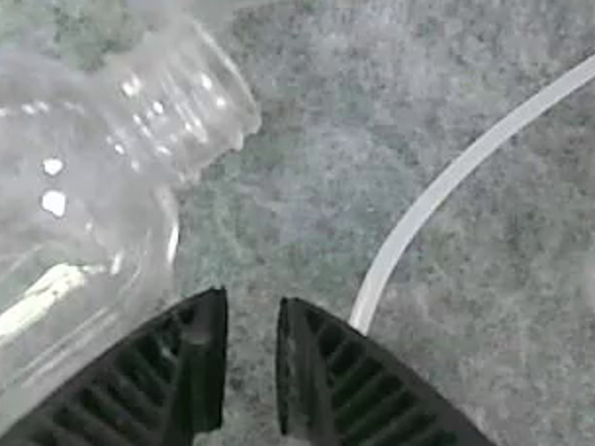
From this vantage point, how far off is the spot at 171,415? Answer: 10.4 centimetres
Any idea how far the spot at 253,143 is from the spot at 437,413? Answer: 5.5 centimetres
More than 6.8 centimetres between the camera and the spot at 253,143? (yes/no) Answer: Yes
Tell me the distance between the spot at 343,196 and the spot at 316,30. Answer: 2.8 centimetres
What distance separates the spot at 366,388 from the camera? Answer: 10.9 centimetres
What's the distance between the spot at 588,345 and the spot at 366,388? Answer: 5.7 centimetres
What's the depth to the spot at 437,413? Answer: 10.5 centimetres
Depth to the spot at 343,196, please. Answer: 14.3 centimetres
